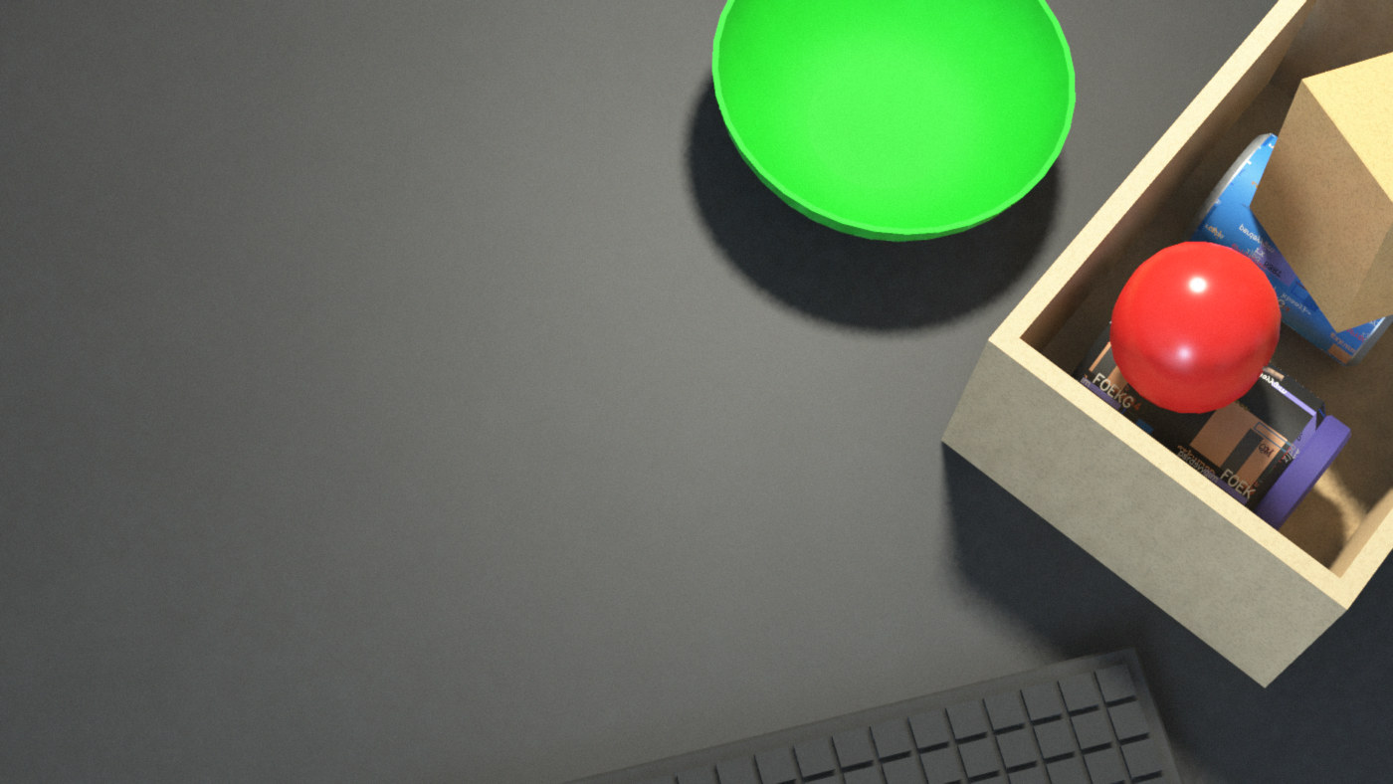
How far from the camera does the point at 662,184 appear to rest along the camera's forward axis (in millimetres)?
1245

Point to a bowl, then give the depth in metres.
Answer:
(895, 106), 1.272 metres

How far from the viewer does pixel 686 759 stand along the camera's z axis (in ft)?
3.632

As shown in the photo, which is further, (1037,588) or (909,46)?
(909,46)

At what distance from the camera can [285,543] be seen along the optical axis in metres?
1.147

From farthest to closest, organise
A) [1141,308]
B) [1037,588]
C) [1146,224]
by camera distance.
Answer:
[1146,224]
[1037,588]
[1141,308]

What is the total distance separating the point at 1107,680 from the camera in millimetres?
1138

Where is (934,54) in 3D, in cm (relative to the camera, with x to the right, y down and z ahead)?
(12.9, -18.3, 128.3)

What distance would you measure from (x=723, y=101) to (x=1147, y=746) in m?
0.381

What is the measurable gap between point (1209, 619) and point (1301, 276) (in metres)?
0.174

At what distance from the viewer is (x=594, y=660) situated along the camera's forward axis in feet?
3.731

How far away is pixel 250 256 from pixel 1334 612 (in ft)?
1.837

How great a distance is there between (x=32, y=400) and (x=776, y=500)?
37.0 cm

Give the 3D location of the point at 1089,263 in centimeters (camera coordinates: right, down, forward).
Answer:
(18.8, -6.2, 113.4)

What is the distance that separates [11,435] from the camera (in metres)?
1.158

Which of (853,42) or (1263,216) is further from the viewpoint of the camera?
(853,42)

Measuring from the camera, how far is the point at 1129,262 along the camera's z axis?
4.093ft

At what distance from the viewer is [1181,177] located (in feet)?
4.068
